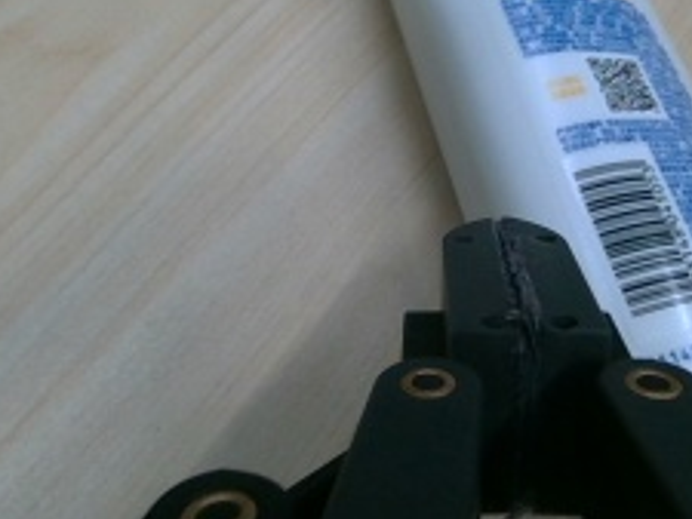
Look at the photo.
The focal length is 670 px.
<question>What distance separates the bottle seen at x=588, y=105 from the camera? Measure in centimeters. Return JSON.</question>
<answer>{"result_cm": 11.4}</answer>
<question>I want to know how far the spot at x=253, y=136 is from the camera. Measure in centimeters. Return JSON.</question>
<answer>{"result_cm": 14.9}</answer>
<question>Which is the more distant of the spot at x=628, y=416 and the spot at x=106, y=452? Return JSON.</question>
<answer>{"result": "spot at x=106, y=452"}</answer>
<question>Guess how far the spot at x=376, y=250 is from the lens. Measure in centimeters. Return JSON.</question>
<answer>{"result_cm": 14.0}</answer>
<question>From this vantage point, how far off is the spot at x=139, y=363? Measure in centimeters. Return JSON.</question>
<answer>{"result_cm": 12.9}</answer>
